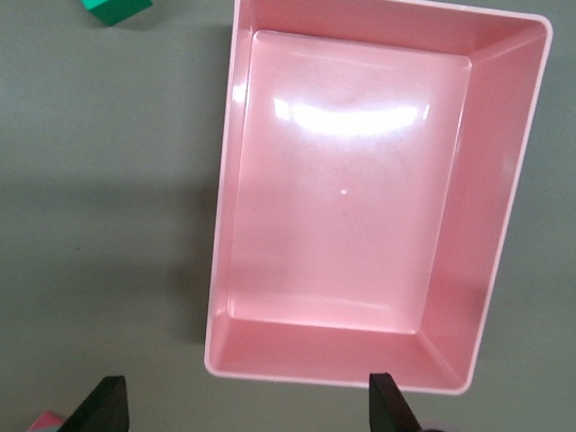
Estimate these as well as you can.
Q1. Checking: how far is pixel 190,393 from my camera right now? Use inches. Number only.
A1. 18.2

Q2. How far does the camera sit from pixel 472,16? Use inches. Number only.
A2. 12.7

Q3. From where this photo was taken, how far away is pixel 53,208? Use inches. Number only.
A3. 16.3

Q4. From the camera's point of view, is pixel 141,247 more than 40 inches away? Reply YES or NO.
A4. NO

